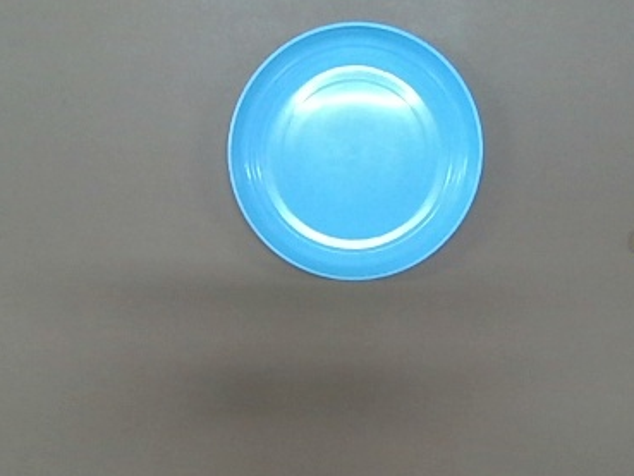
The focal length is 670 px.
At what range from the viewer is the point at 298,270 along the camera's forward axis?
563 mm

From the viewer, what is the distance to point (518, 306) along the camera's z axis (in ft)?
1.853

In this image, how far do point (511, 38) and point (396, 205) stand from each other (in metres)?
0.157

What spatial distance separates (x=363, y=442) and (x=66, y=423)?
268 millimetres

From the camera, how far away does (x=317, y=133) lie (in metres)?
0.541

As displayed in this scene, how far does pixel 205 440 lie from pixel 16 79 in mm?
345

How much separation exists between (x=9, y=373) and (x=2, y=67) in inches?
10.33

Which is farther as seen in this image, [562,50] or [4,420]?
[4,420]

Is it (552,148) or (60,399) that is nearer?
(552,148)

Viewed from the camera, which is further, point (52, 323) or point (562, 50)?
point (52, 323)

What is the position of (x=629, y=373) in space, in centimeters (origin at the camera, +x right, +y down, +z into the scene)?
(27.0, 11.8, 57.2)

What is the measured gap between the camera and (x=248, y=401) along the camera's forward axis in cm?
58.0

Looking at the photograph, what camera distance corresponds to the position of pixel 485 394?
576mm

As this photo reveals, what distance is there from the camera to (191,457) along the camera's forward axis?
0.589m

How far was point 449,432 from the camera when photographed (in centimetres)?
58.1

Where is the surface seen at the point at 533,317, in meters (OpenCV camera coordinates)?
(0.184, 0.068, 0.566)

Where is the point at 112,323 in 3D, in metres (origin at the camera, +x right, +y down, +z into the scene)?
(-0.178, 0.075, 0.572)

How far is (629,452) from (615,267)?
17.0cm

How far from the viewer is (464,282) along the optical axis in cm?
56.2

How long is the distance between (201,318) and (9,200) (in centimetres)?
19.0

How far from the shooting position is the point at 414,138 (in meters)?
0.539
